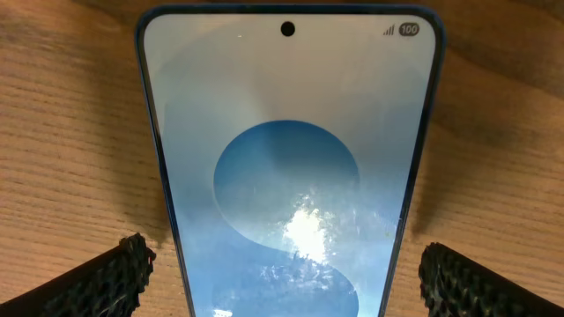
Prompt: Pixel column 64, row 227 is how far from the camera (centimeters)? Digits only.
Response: 10.3

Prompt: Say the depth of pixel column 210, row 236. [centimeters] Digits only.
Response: 9.5

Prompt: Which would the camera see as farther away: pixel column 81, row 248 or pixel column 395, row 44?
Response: pixel column 81, row 248

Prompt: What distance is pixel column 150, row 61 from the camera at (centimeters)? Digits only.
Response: 7.3

